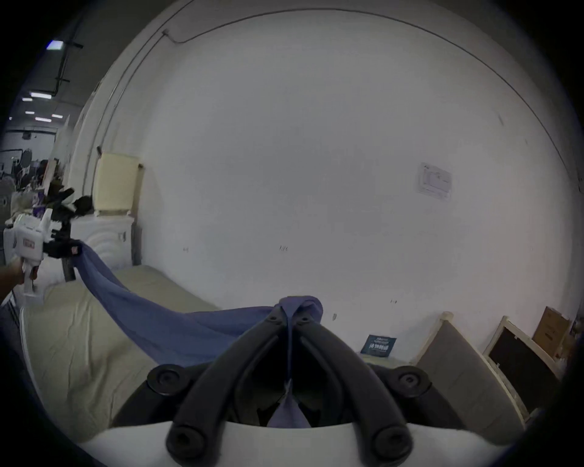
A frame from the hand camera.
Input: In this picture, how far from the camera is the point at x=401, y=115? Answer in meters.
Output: 0.625 m.
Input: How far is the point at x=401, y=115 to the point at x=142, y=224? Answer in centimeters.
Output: 196.7 cm.
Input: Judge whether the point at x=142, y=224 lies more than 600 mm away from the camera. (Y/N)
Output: Y.
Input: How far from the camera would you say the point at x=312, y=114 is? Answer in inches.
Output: 29.2 in.
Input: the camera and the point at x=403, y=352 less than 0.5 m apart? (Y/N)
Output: N.
